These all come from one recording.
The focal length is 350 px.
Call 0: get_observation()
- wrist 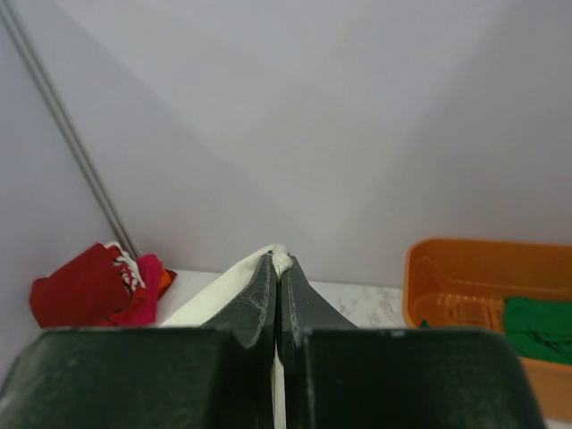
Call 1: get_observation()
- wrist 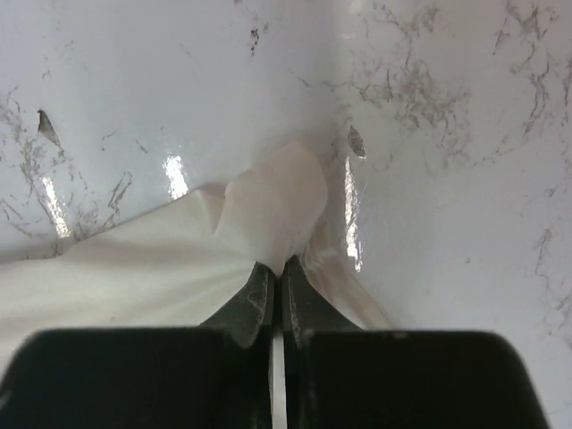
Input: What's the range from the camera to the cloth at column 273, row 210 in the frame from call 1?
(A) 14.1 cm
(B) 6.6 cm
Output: A
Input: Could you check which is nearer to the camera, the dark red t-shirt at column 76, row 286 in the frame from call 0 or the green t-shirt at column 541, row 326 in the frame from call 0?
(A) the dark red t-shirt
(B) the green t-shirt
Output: B
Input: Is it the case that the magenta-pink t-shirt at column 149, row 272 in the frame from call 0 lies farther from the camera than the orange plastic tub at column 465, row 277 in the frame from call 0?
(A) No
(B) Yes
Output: B
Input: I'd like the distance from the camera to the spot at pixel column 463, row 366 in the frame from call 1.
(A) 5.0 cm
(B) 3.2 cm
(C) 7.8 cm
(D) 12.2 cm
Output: B
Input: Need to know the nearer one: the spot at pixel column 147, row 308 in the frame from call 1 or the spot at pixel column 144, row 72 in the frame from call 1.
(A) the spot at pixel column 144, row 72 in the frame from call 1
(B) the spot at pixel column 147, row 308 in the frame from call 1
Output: A
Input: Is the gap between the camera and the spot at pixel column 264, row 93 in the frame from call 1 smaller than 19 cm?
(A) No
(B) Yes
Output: B
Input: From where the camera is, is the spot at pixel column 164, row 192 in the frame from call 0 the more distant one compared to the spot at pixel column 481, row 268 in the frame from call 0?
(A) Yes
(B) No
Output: A
